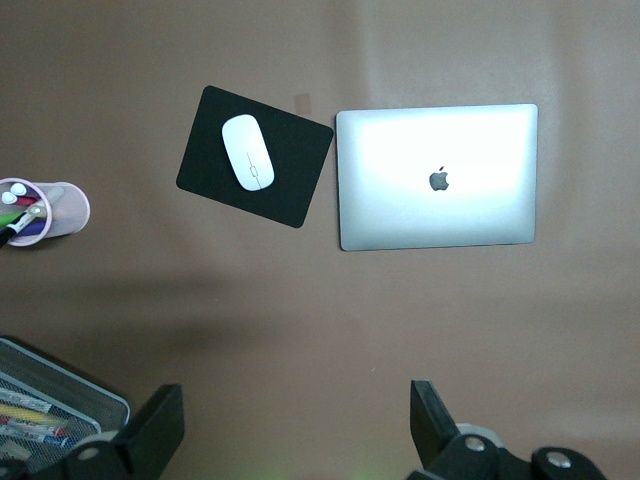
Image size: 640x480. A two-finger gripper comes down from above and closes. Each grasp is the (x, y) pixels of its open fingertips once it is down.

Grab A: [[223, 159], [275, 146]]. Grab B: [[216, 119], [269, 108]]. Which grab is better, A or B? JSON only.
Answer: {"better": "A", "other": "slips"}

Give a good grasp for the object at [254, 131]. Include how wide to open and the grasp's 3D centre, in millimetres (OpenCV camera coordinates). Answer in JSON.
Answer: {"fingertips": [[225, 161], [273, 145]], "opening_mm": 76, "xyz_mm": [-111, -137, 585]}

